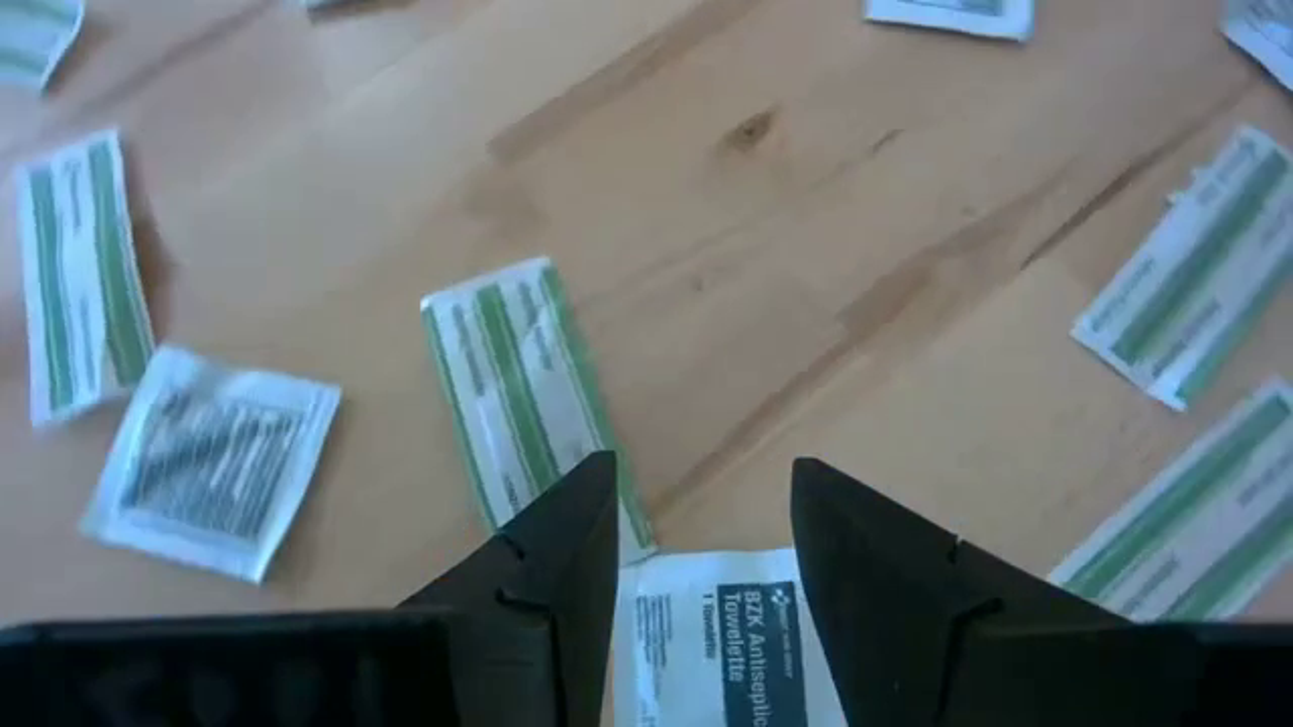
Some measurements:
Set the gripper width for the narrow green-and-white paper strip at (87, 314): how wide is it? The narrow green-and-white paper strip at (87, 314) has a width of 3.4 centimetres.
